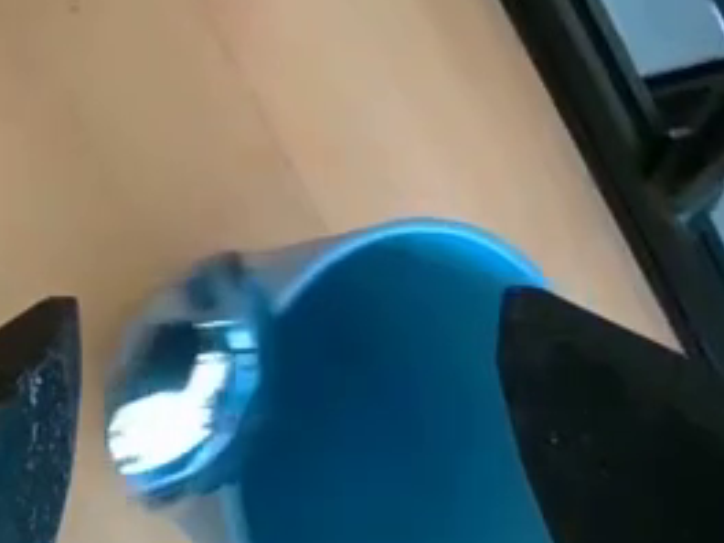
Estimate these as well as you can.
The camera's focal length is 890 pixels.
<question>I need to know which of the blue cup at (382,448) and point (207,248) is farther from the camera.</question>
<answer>Point (207,248).</answer>
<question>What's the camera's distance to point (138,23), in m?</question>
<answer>0.234 m.</answer>
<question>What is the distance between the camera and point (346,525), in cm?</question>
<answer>19.7 cm.</answer>
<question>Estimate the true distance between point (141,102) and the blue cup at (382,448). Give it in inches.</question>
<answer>4.3 in.</answer>
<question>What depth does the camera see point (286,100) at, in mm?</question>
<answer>259 mm.</answer>
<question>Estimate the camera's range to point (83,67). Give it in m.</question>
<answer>0.225 m.</answer>
